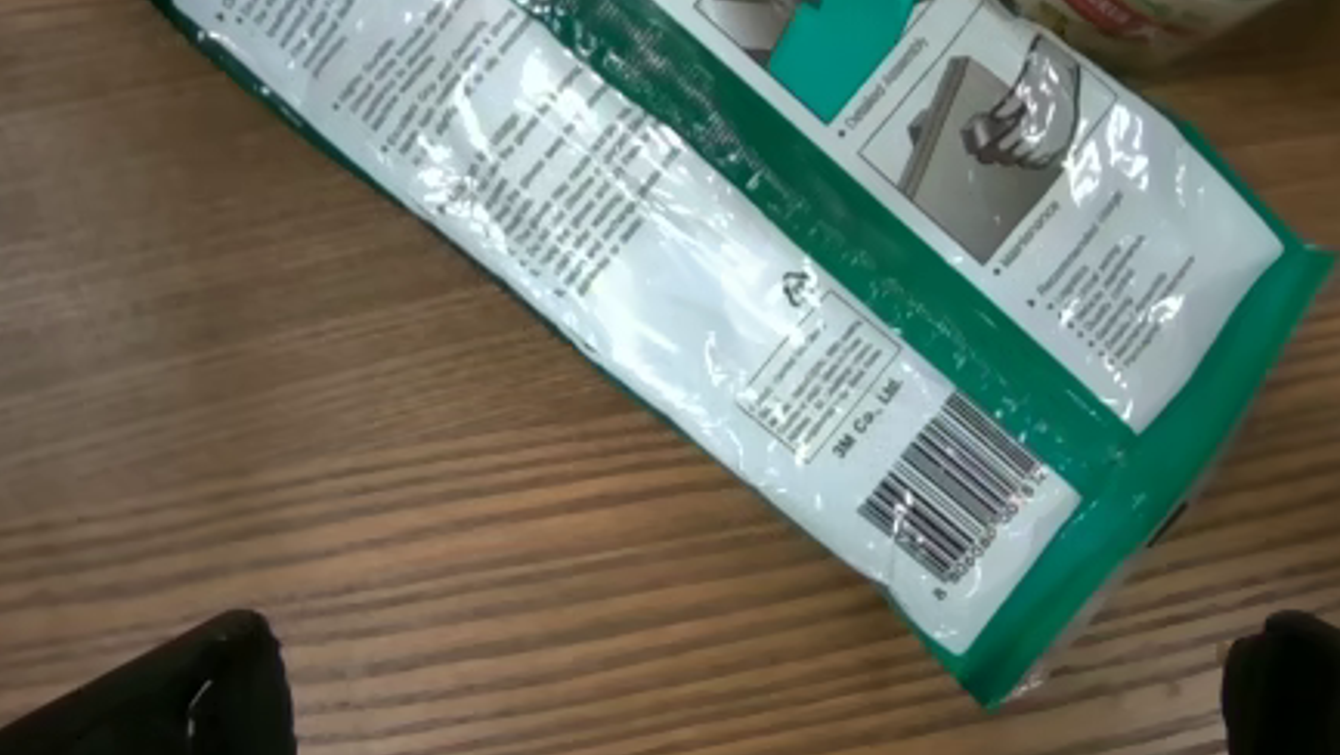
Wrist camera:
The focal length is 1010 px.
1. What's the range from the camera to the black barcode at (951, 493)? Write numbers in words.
Twenty-three centimetres.
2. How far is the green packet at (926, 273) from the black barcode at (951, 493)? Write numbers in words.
Five centimetres.
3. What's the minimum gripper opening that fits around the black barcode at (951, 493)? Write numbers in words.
Four centimetres.
